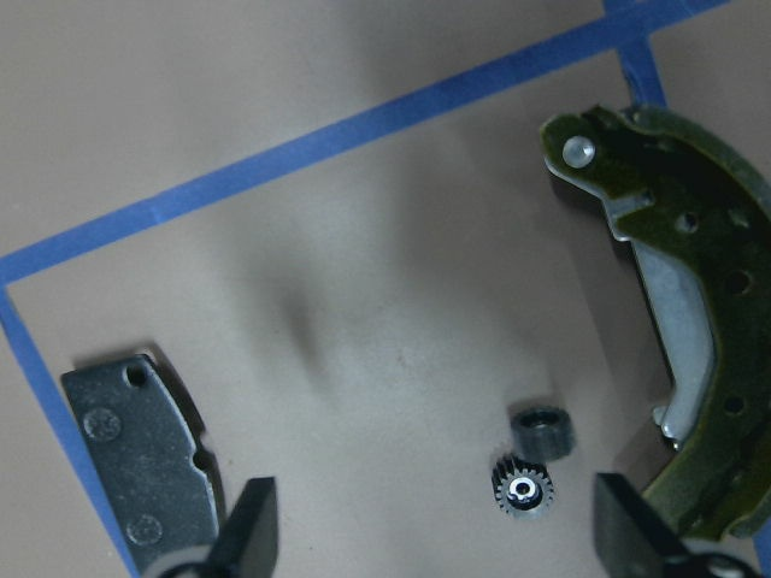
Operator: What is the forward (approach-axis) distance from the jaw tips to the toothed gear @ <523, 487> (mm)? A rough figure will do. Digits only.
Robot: 48
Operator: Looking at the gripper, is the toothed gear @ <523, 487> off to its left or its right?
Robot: right
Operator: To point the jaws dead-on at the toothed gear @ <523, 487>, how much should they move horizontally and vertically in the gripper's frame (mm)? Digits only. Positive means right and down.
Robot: 38, 22
